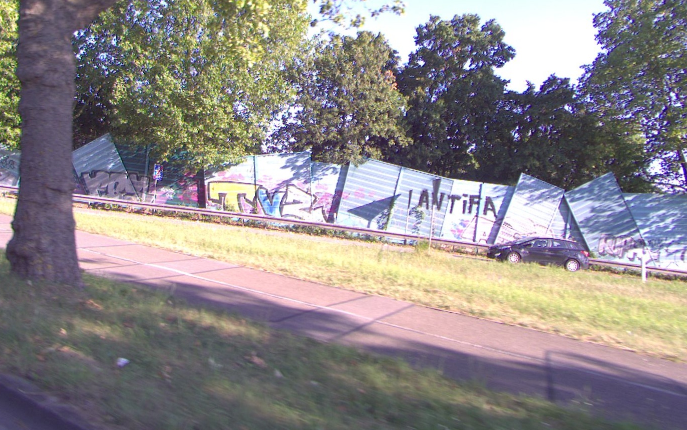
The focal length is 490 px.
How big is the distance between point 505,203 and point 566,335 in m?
22.5

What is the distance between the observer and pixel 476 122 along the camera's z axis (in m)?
35.2

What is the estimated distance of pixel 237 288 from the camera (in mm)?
8301

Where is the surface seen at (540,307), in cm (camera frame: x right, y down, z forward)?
(396, 181, 1052)

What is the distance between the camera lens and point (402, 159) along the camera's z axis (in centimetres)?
3138

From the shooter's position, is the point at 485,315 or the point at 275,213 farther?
the point at 275,213

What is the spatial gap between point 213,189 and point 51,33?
80.4 ft

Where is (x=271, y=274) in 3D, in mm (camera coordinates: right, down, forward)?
(-1512, 1194, 10213)

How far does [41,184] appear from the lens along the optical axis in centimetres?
485

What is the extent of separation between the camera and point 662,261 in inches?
1180

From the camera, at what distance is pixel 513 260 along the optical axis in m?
21.8

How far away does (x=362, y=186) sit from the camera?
29.2 meters

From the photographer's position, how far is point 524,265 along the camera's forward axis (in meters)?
21.7

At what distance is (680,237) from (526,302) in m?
24.5

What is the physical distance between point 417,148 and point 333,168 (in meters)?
6.25

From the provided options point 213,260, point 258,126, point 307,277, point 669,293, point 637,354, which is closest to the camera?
point 637,354

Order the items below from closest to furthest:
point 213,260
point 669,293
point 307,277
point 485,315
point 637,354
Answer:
point 637,354 < point 485,315 < point 307,277 < point 213,260 < point 669,293

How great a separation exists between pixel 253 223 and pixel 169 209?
4903 millimetres

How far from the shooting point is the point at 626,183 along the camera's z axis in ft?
119

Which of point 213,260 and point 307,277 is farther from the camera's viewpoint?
point 213,260

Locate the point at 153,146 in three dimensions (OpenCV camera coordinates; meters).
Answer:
(-11.57, -4.04, 29.07)

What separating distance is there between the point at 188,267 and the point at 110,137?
22794mm

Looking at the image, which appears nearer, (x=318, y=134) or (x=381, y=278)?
(x=381, y=278)
